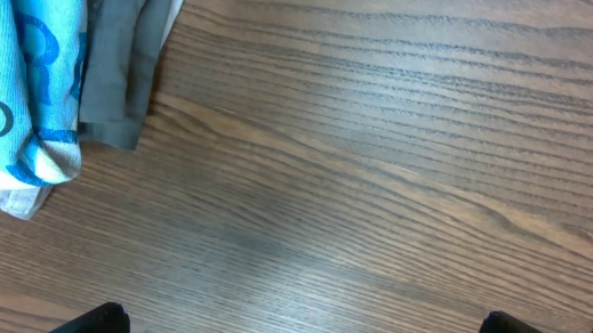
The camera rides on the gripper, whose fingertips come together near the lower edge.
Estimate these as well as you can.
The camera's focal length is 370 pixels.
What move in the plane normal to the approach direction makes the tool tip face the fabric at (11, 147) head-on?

That's 11.3cm left and 2.6cm up.

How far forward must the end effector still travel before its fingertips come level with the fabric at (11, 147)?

The fabric at (11, 147) is 6.4cm ahead.

